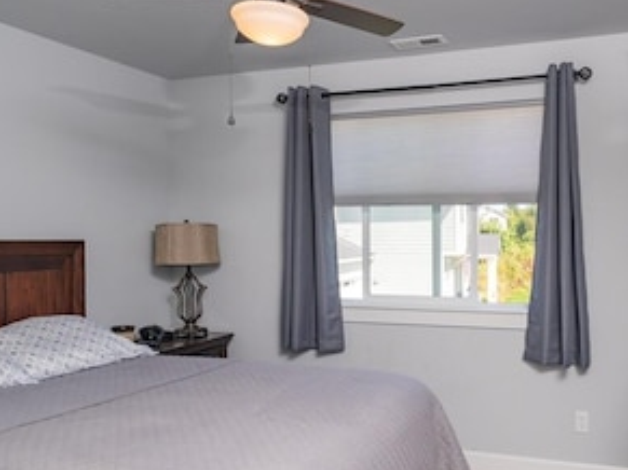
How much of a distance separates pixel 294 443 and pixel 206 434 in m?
0.28

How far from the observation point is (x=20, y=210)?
3574mm

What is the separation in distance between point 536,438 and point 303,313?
1578 millimetres

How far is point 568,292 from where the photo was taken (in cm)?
315

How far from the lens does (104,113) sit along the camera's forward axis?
408 cm

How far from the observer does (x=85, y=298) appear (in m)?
3.86

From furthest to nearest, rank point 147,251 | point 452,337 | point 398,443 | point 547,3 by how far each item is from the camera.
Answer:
1. point 147,251
2. point 452,337
3. point 547,3
4. point 398,443

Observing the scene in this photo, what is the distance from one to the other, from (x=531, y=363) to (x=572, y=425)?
1.34ft

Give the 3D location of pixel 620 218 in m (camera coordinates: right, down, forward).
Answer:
(1.68, -0.09, 3.17)

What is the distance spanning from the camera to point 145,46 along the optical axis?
379 cm

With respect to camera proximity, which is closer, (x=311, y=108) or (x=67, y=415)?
(x=67, y=415)

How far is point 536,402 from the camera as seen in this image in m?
3.37

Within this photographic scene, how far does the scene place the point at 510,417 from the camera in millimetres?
3442

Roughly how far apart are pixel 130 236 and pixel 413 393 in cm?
245

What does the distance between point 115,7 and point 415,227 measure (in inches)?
79.2

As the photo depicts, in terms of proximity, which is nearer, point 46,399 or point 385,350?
point 46,399

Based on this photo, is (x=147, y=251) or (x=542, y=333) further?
(x=147, y=251)

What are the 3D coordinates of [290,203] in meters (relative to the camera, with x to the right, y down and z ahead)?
(-0.12, -0.19, 3.95)

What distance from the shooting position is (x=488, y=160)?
353 centimetres

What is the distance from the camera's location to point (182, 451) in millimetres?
1781

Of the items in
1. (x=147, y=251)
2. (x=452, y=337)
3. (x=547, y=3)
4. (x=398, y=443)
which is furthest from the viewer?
(x=147, y=251)

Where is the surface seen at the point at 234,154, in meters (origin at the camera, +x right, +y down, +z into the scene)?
(-0.51, -0.55, 4.35)

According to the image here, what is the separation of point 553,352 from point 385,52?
1.99 m
